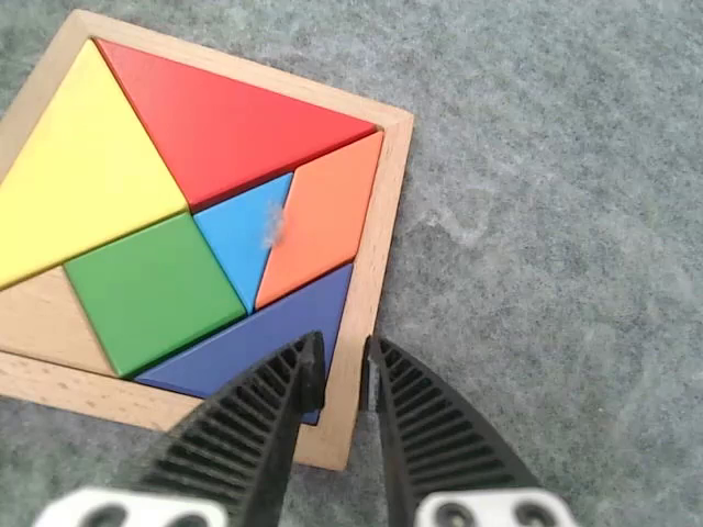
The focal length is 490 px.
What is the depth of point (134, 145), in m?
0.15
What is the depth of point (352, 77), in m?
0.18
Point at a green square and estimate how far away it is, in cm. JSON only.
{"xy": [155, 291], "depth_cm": 13.1}
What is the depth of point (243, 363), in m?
0.13
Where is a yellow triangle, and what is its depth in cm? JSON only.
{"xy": [89, 180], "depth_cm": 14.1}
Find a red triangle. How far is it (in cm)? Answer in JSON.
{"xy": [225, 134], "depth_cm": 15.6}
